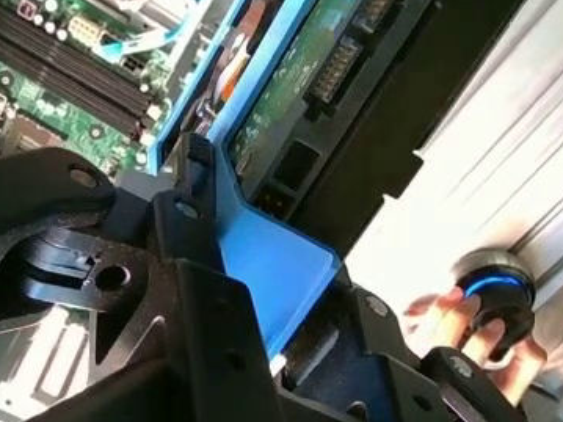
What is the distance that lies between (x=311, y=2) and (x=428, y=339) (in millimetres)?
394

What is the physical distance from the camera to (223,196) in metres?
0.138

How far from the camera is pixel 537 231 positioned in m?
0.520

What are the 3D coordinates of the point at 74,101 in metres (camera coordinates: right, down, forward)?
(-0.150, -0.079, 0.438)

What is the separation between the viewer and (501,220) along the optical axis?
51.6cm

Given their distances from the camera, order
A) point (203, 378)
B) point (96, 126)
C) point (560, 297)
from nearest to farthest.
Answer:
1. point (203, 378)
2. point (96, 126)
3. point (560, 297)

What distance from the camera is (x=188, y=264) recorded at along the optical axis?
96mm

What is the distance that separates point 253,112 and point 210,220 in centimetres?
4.6

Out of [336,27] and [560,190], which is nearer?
[336,27]

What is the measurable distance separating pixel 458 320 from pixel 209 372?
0.443 meters

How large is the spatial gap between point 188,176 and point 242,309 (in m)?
0.053

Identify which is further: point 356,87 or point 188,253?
point 356,87

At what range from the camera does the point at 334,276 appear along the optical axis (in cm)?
13.5

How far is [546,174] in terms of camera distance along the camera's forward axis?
0.499 m

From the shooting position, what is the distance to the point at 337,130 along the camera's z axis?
5.35 inches

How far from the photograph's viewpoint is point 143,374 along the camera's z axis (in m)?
0.080

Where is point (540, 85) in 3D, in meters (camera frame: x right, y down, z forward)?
(0.182, -0.088, 0.468)

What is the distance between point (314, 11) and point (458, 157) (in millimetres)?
367

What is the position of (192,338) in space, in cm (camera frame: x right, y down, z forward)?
(-1.2, 1.7, 8.1)

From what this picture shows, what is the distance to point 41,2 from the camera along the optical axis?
410 millimetres

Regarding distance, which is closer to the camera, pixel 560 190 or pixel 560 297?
pixel 560 190

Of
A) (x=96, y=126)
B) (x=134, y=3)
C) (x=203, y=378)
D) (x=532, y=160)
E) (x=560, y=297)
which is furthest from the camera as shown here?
(x=560, y=297)

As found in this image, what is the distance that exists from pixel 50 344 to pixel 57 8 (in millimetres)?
263
